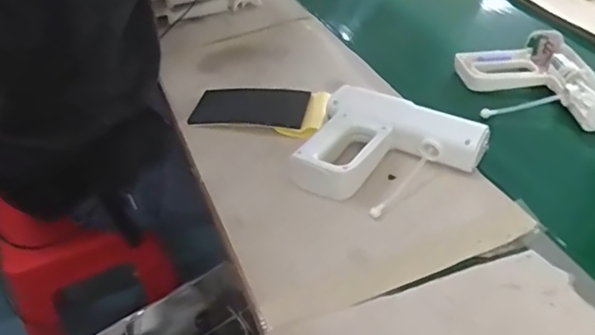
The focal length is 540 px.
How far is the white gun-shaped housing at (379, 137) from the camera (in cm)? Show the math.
Endpoints: (291, 173), (488, 128)
Physical span ≈ 26.5 cm
Apparent span = √((488 - 291)² + (173 - 128)²) = 202 px
Depth = focal length × physical span / apparent span = 540 × 26.5 / 202 = 70.8 cm
